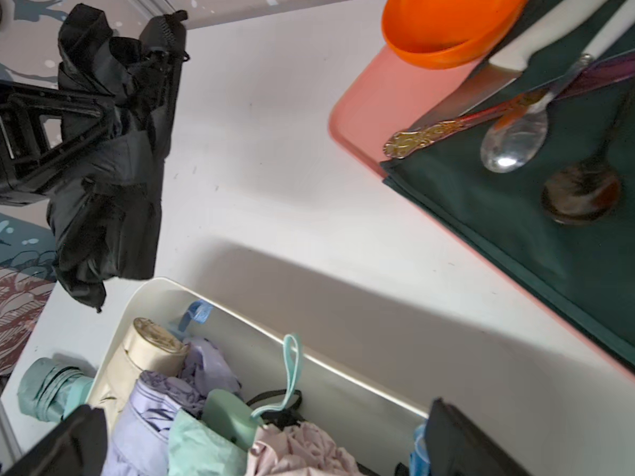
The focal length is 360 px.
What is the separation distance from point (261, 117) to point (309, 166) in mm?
118

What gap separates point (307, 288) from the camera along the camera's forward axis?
0.352m

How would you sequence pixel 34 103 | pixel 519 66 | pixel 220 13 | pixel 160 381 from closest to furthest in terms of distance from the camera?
pixel 34 103 < pixel 160 381 < pixel 519 66 < pixel 220 13

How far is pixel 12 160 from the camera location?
0.189m

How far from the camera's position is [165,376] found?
30.5cm

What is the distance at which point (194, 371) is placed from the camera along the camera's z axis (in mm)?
314

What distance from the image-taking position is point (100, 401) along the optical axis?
11.49 inches

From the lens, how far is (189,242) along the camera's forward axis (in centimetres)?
45.0

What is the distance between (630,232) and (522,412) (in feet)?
0.403

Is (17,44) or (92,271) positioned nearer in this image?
(92,271)

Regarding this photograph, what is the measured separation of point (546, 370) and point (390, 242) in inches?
5.17

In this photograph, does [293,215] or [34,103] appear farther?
[293,215]

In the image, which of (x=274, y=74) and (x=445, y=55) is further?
(x=274, y=74)

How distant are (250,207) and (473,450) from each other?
364 millimetres

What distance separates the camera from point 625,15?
28.7 cm

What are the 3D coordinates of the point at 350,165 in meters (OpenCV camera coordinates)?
(0.031, -0.070, 0.374)

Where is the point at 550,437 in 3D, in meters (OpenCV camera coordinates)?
(0.136, 0.111, 0.247)

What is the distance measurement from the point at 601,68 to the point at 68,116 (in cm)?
38.0

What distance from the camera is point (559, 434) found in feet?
0.807

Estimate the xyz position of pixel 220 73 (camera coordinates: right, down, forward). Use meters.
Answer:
(-0.157, -0.246, 0.543)

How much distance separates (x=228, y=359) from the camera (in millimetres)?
365

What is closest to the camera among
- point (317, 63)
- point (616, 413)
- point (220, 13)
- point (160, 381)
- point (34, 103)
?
point (34, 103)

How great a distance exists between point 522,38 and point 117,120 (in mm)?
319
